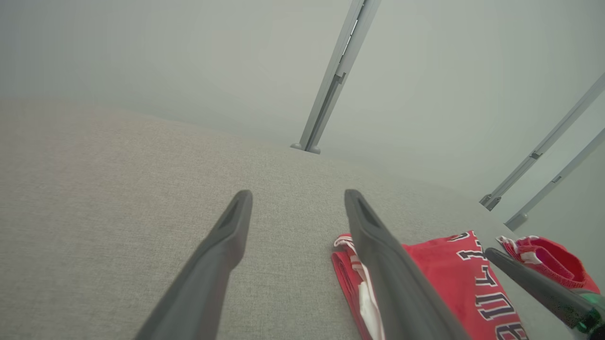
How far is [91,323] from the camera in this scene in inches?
5.90

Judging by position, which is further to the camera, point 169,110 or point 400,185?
point 169,110

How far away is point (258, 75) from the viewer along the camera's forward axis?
645mm

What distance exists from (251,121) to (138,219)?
1.739ft

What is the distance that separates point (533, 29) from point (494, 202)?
2.371 feet

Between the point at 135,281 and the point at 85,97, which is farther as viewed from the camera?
the point at 85,97

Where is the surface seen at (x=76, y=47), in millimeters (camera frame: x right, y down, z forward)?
(-537, -277, 535)

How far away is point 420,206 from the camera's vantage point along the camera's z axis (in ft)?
1.45

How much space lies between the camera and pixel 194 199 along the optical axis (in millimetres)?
267

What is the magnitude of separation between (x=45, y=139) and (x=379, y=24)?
71.5 centimetres

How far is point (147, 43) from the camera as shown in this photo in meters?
0.56

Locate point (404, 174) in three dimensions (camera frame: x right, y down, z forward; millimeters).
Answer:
(427, 46, 951)

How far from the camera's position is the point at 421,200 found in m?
0.47

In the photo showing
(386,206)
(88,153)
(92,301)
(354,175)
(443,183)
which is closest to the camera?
(92,301)

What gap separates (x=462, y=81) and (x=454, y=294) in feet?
2.43

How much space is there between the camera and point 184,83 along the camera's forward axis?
625 millimetres

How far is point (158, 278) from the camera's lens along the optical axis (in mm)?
186

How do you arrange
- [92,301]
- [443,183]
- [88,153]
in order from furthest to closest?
[443,183] → [88,153] → [92,301]

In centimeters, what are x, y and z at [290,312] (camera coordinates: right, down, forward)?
(-0.8, 13.1, 20.1)

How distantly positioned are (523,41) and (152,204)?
1054mm

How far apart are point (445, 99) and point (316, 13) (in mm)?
516

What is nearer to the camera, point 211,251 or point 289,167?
point 211,251

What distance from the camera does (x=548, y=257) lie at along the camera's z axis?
36.1 cm
